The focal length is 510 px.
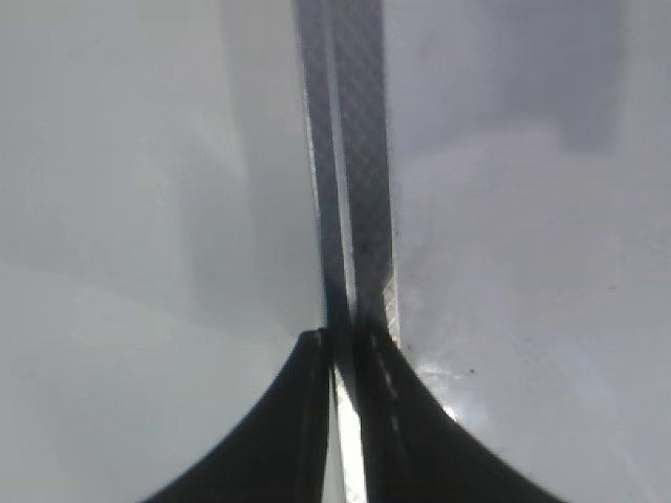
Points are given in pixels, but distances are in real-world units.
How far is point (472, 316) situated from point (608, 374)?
39 mm

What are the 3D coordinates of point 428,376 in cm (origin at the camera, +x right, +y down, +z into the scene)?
(2.3, 3.6, 13.0)

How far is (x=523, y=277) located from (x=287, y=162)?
61 mm

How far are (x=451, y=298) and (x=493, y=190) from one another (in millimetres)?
27

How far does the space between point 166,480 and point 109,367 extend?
38mm

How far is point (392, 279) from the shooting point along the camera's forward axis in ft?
0.39

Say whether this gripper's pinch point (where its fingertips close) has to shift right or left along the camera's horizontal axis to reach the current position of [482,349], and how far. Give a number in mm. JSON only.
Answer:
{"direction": "right", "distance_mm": 34}

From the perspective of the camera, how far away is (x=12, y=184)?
0.394 ft

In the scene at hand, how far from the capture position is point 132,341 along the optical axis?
0.13 m

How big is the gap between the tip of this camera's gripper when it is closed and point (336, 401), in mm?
14

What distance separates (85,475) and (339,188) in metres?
0.11

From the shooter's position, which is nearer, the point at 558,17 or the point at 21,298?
the point at 558,17

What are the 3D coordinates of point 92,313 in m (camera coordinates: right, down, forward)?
(-0.061, 0.020, 0.131)

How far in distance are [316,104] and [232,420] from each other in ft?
0.29

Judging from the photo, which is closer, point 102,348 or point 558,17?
point 558,17

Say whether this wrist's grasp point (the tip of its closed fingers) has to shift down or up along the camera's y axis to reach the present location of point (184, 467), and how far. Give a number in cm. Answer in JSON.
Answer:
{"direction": "down", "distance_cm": 3.3}

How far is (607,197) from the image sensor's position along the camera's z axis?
11.5cm

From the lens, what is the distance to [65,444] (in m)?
0.14

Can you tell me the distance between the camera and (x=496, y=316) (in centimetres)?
12.6

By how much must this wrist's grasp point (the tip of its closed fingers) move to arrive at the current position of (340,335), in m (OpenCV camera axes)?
(-0.001, -0.008, 0.003)

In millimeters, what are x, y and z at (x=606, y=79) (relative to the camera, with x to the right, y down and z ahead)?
(56, -32, 107)

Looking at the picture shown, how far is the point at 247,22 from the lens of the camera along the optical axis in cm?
10.4

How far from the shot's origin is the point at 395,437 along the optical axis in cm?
7.6

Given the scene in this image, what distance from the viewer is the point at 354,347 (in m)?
0.11
